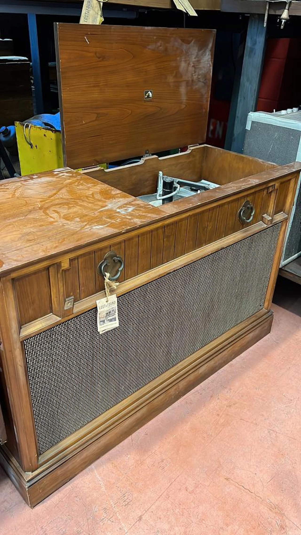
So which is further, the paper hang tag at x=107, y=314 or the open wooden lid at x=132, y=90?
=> Depth comparison of the paper hang tag at x=107, y=314 and the open wooden lid at x=132, y=90: the farther is the open wooden lid.
